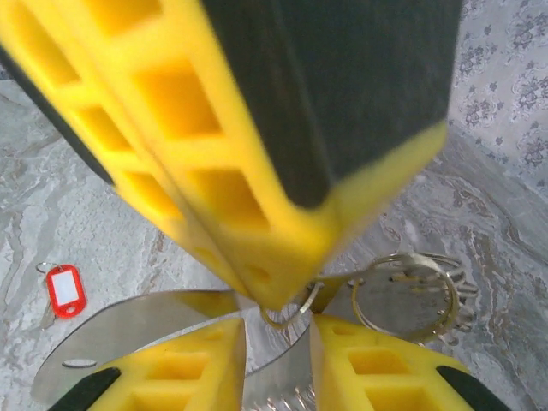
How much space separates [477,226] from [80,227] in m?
0.433

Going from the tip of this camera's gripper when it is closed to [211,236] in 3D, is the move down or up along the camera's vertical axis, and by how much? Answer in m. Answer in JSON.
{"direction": "up", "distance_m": 0.031}

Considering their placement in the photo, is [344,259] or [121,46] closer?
[121,46]

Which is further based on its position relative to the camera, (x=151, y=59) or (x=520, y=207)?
(x=520, y=207)

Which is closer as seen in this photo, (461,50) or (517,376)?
(517,376)

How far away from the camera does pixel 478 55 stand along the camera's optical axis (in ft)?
1.783

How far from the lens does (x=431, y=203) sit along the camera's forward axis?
41.7 centimetres

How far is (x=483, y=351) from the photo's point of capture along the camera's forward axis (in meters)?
0.281

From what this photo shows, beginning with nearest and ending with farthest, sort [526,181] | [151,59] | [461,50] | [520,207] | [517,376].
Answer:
[151,59] → [517,376] → [520,207] → [526,181] → [461,50]

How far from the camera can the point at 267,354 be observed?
0.826 ft

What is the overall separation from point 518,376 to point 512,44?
0.472 meters

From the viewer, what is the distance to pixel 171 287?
0.280 metres

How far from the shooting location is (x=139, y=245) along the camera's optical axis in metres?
0.305

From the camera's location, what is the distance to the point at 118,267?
0.934 feet

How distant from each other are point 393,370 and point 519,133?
584 millimetres

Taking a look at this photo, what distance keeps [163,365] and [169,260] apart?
0.239 metres

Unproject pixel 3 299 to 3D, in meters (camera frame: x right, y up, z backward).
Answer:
(-0.205, -0.071, -0.250)

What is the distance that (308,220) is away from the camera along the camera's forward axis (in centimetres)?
3.4

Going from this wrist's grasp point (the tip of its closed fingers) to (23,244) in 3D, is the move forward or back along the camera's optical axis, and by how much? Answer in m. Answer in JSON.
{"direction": "forward", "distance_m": 0.193}

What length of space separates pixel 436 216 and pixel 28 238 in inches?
16.74

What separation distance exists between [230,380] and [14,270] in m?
0.283

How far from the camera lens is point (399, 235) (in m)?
0.366

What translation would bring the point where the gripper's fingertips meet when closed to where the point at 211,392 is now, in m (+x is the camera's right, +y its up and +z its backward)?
(-0.012, 0.003, 0.036)

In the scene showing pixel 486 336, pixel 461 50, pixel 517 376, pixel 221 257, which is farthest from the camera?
pixel 461 50

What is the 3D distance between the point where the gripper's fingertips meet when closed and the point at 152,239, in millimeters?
247

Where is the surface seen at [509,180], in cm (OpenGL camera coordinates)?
(34.6, 3.8, -48.7)

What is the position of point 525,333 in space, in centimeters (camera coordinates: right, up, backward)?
(22.7, -11.6, -30.0)
